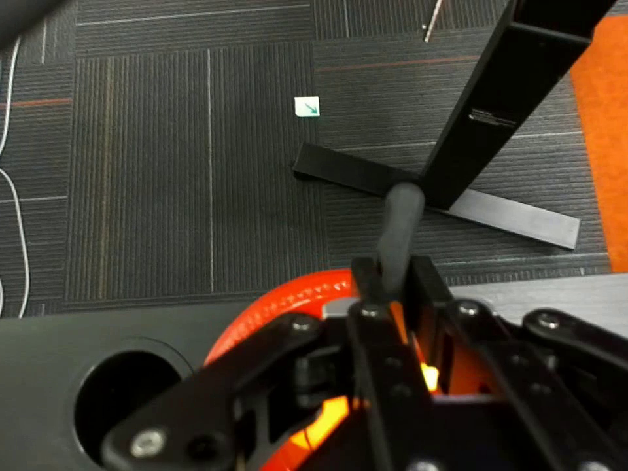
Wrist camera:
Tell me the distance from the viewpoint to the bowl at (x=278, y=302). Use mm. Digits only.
266
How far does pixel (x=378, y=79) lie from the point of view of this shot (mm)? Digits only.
1142
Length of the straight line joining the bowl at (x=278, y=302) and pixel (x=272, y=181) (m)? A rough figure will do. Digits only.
0.84
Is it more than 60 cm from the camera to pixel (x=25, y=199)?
Yes
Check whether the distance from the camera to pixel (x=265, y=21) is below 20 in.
No
